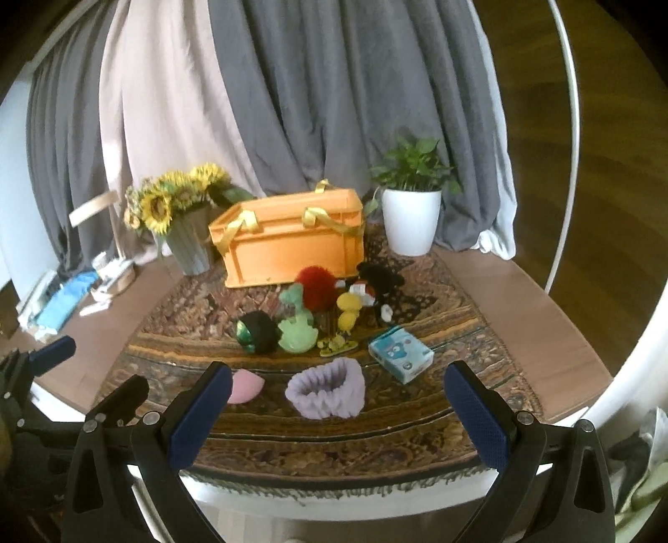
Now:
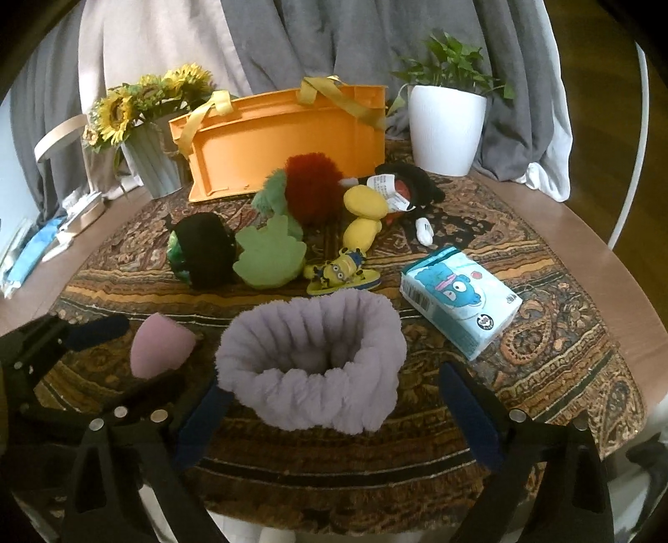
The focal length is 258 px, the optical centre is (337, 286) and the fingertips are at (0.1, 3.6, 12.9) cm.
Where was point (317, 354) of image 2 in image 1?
[327, 385]
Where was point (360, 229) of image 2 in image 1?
[346, 318]
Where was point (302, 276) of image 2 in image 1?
[316, 346]
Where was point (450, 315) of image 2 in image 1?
[391, 363]
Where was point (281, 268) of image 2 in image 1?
[305, 343]
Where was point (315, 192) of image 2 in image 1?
[319, 292]
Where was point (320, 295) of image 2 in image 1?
[328, 359]
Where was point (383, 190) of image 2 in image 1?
[358, 294]
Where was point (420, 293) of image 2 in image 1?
[377, 353]
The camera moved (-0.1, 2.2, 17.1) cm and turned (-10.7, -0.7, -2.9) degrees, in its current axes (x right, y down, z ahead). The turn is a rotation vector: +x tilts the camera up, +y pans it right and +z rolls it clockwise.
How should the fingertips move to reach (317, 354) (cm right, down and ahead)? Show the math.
Same point in image 1: (327, 385)
Lens distortion: too large to triangulate
Estimated depth ≈ 11.7 cm
Right of the camera = (x - centre x) * depth / focal length = (317 - 337) * 11.7 / 258 = -0.9 cm
Down from the camera = (y - centre y) * depth / focal length = (354 - 286) * 11.7 / 258 = 3.1 cm
From the fingertips = (right, down, depth) - fingertips = (-0.9, 3.1, 11.7) - (0.1, 3.6, 12.9) = (-1.0, -0.5, -1.2) cm
Is that point where the fingertips would close? yes
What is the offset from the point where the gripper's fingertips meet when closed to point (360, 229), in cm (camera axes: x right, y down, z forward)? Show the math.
Same point in image 1: (346, 318)
Lens distortion: small
Without the rotation = (346, 318) rotated by (10.7, 0.7, 2.9) degrees = (349, 270)
Shift in y = 270 - 229 = 41 px
Pixels from centre = 270 - 286 = -16 px
Depth = (focal length * move down - pixels from centre * move ahead) / shift = (258 * 2.2 - (-16) * 17.1) / 41 = (567.6 - (-273.6)) / 41 = 841.2 / 41 = 20.5 cm
Right of the camera ≈ 1.8 cm
Down from the camera ≈ -4.7 cm
From the fingertips = (right, down, depth) - fingertips = (1.8, -4.7, 20.5) - (0.1, 3.6, 12.9) = (1.7, -8.3, 7.6) cm
Is that point where the fingertips would close? no
